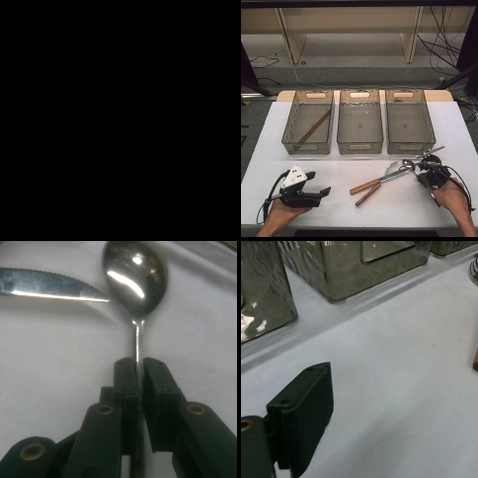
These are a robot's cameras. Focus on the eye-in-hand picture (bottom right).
**Question:** Report the depth value at the spot at <469, 346>. Round it.
**Answer:** I'd estimate 18 cm.

**Question:** How far is the spot at <318, 272> from me, looking through this camera? Round it.
**Answer:** That's 21 cm.

**Question:** Camera-to-spot at <277, 302> range? Round it.
**Answer:** Looks like 18 cm.

**Question:** Under 10 cm from the camera, the spot at <386, 296>? Return a boolean.
**Answer:** false

